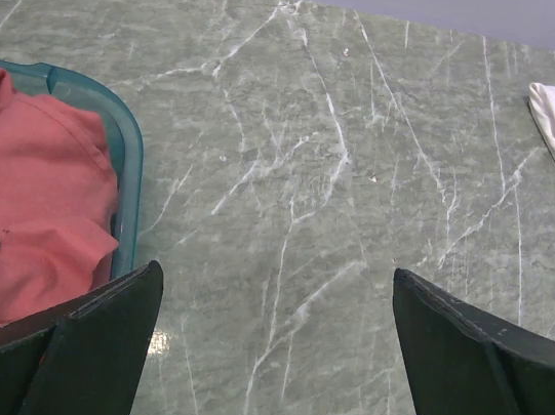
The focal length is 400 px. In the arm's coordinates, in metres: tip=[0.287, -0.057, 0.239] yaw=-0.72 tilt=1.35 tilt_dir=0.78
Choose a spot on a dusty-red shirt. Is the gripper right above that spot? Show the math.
Dusty-red shirt: pixel (38, 206)
Going straight down, the gripper lands at: (206, 359)
Error right in the image ≈ -0.124 m
Error up in the image ≈ 0.072 m
Image right, in the arm's axes = (cos(yaw), sin(yaw)) = (cos(-0.72), sin(-0.72)) = (0.752, -0.659)
Image up, in the arm's axes = (-sin(yaw), cos(yaw)) = (0.659, 0.752)
Move = error right × image right + error up × image up = -0.124 × (0.752, -0.659) + 0.072 × (0.659, 0.752) = (-0.046, 0.136) m
New position = tip + move = (0.287, -0.057) + (-0.046, 0.136) = (0.241, 0.079) m
Distance to move = √((-0.046)² + 0.136²) = 0.144 m
Lined up (within 0.02 m)? 0.144 ≥ 0.02, so no
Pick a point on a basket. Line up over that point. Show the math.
Basket: pixel (129, 159)
Going straight down, the gripper lands at: (206, 359)
Error right in the image ≈ -0.083 m
Error up in the image ≈ 0.135 m
Image right, in the arm's axes = (cos(yaw), sin(yaw)) = (cos(-0.72), sin(-0.72)) = (0.752, -0.659)
Image up, in the arm's axes = (-sin(yaw), cos(yaw)) = (0.659, 0.752)
Move = error right × image right + error up × image up = -0.083 × (0.752, -0.659) + 0.135 × (0.659, 0.752) = (0.027, 0.156) m
New position = tip + move = (0.287, -0.057) + (0.027, 0.156) = (0.314, 0.099) m
Distance to move = √(0.027² + 0.156²) = 0.158 m
Lined up to begin with (within 0.02 m)? 0.158 ≥ 0.02, so no
